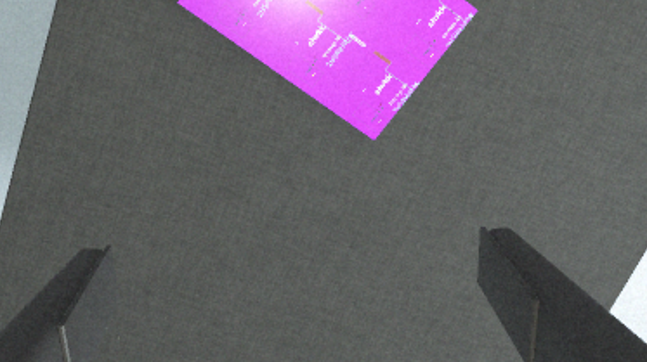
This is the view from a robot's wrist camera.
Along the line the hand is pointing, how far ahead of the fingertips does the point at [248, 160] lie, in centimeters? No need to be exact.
29
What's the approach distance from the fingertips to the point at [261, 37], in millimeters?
277
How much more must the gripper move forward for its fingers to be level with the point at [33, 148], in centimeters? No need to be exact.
29
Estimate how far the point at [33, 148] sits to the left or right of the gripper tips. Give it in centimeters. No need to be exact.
left by 19
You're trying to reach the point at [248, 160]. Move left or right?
left
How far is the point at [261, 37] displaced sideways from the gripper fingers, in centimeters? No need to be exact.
left by 2
